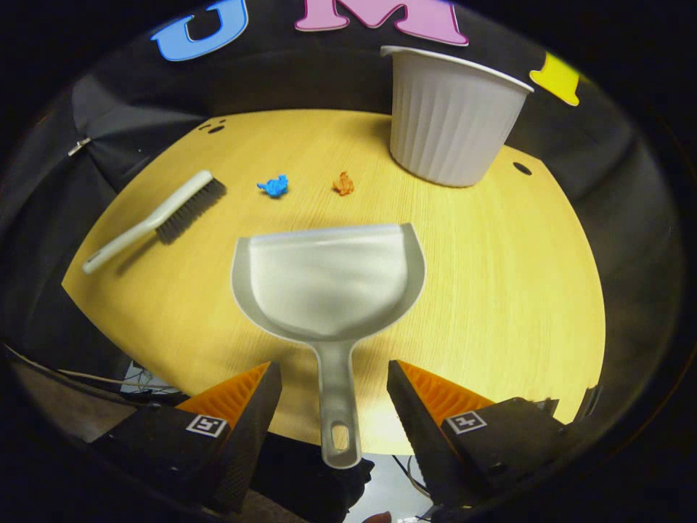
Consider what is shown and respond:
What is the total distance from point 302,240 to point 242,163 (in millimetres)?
218

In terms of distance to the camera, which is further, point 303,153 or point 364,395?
point 303,153

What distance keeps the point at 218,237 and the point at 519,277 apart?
14.61 inches

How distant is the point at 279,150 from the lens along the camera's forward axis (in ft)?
1.132

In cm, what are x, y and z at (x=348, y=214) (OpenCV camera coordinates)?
(0.1, -6.3, 26.9)

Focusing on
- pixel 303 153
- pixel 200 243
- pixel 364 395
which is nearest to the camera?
pixel 364 395

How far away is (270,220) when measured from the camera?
0.857 ft

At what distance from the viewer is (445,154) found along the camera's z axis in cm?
26.2

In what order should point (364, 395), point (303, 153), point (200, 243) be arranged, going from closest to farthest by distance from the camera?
point (364, 395) < point (200, 243) < point (303, 153)

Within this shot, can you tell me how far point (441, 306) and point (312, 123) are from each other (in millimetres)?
463

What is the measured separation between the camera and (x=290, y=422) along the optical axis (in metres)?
0.154

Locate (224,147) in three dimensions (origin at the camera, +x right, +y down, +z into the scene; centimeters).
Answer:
(-24.1, -26.1, 36.3)

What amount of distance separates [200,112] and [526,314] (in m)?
0.998

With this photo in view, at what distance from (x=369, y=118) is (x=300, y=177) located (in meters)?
0.303

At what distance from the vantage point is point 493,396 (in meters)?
0.159

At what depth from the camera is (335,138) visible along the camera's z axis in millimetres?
372

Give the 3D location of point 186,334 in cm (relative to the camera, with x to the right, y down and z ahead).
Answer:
(-16.3, 8.4, 18.3)

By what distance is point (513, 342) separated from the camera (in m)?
0.188

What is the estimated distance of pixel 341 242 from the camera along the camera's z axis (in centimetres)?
24.8

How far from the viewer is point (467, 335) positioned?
19.4 centimetres

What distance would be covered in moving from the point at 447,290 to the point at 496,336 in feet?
0.261

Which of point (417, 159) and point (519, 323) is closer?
point (519, 323)
